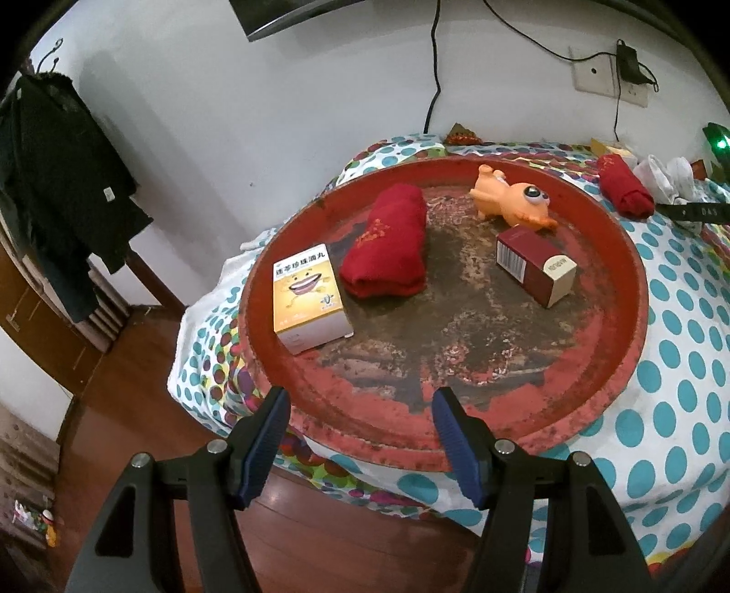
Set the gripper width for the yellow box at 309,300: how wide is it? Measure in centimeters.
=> 5.1
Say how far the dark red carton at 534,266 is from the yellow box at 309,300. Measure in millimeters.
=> 157
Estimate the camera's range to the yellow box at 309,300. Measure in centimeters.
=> 19.4
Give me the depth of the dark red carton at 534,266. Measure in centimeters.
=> 15.7
